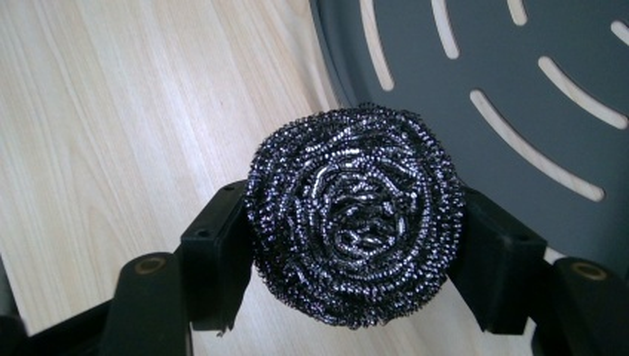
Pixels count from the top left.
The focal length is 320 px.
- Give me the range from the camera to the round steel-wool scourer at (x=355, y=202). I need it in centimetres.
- 7 centimetres.
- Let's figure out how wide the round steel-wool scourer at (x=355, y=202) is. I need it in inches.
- About 2 inches, judging by the image.
